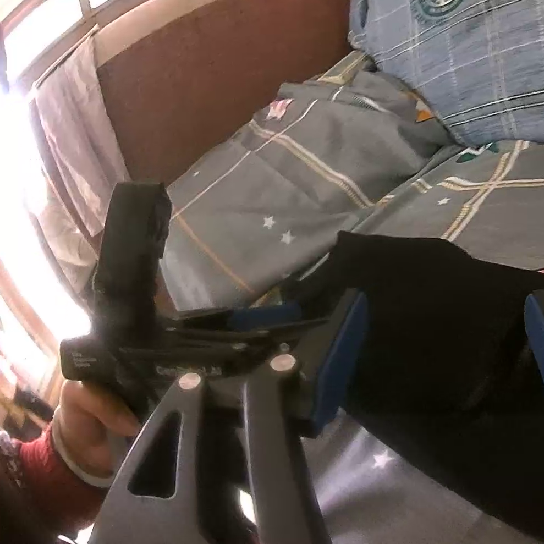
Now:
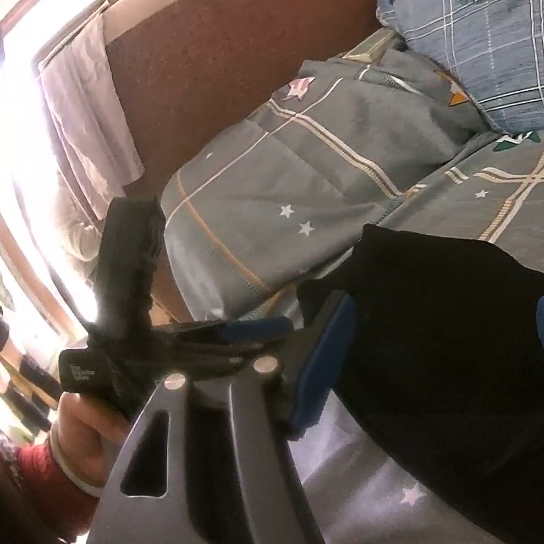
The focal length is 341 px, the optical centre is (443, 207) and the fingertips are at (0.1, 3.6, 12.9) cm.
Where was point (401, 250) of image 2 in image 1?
[375, 252]
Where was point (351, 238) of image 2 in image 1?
[327, 244]
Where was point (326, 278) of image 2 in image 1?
[305, 280]
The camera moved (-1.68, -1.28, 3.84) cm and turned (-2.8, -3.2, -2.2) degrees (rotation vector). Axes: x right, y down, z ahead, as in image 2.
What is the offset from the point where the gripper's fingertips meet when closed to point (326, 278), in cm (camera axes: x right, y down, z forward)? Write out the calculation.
Same point in image 1: (305, 280)
Lens distortion: significant, but it mostly cancels in the depth
Corrected for the turn = (305, 280) rotated by (2.8, 3.2, 2.2) degrees = (325, 257)
Disparity in y = 257 - 278 = -21 px
Pixels from centre = 257 - 207 = 50 px
Depth = (focal length * move down - pixels from centre * move ahead) / disparity = (341 * (-1.28) - 50 * 3.84) / (-21) = (-436.48 - 192) / (-21) = -628.48 / (-21) = 29.9 cm
Right of the camera: about -10.9 cm
Down from the camera: about 6.5 cm
From the fingertips = (right, down, depth) - fingertips = (-10.9, 6.5, 29.9) - (0.1, 3.6, 12.9) = (-11.0, 2.9, 17.0) cm
Would closing now pinch that exact spot? no
